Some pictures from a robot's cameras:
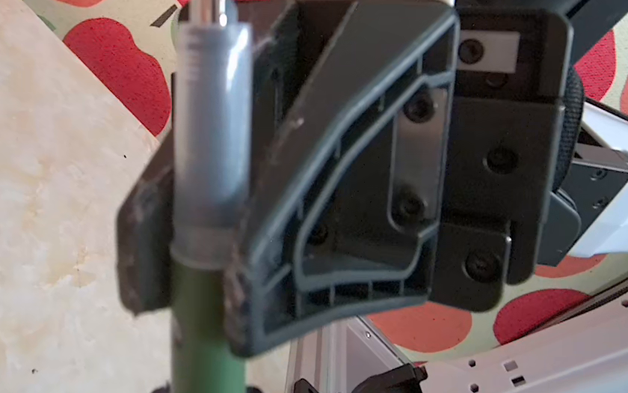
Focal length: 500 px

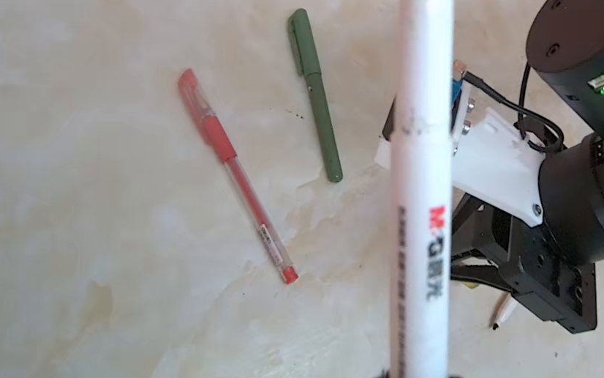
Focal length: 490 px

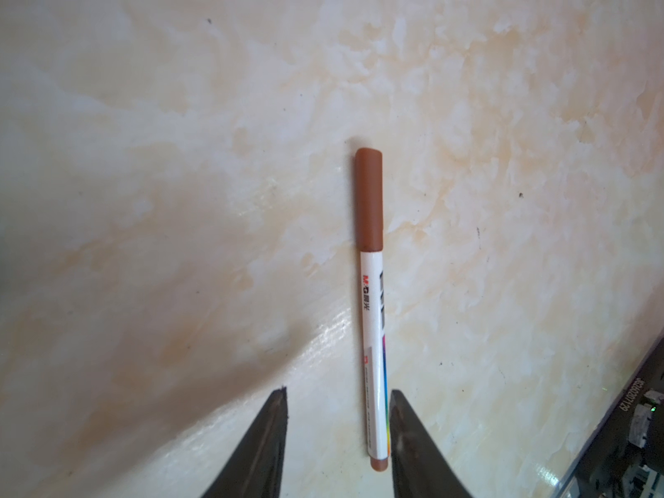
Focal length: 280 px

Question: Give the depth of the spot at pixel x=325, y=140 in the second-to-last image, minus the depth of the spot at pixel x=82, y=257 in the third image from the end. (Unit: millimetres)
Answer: -71 mm

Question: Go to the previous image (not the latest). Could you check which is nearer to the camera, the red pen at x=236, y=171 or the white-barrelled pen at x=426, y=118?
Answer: the white-barrelled pen

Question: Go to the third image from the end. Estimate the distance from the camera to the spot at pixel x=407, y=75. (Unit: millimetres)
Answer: 112 mm

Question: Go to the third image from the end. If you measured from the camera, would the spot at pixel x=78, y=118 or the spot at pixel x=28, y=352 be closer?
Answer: the spot at pixel x=28, y=352

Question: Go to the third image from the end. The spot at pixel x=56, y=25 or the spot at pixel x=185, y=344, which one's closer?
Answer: the spot at pixel x=185, y=344

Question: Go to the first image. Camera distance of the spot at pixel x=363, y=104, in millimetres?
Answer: 97 mm

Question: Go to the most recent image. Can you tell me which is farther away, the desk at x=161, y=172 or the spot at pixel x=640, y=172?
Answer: the spot at pixel x=640, y=172

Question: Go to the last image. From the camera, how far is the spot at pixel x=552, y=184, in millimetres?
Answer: 194 mm

